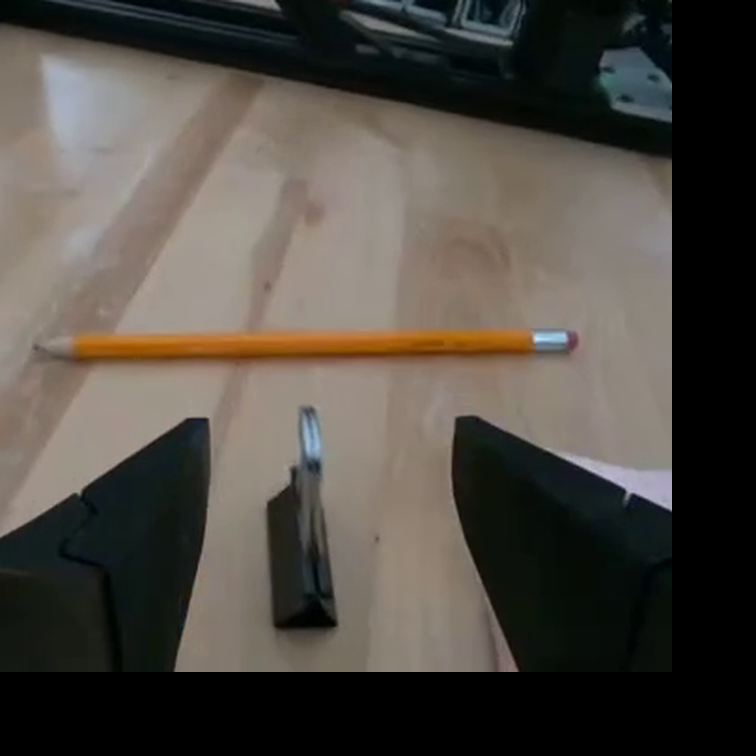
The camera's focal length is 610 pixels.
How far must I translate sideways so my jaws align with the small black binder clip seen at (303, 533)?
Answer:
About 0.2 centimetres left.
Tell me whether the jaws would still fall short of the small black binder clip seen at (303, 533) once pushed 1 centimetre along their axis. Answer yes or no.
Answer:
Yes
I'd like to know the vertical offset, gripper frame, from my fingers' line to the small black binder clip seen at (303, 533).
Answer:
Looks like 3.9 centimetres down.
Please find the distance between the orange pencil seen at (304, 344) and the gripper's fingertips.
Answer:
The gap is 9.5 centimetres.
